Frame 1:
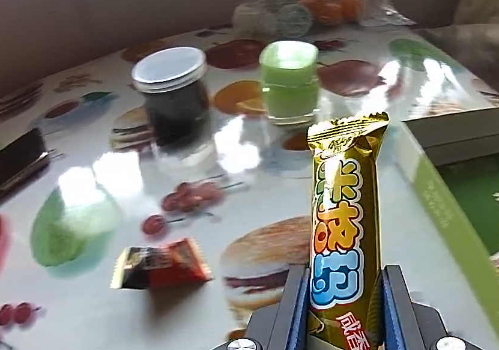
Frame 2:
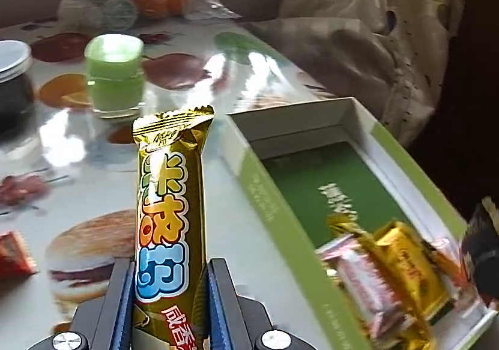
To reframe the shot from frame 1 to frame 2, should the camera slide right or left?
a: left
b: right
b

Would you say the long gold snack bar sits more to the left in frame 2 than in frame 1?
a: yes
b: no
a

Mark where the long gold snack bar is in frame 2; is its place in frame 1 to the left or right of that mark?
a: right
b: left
a

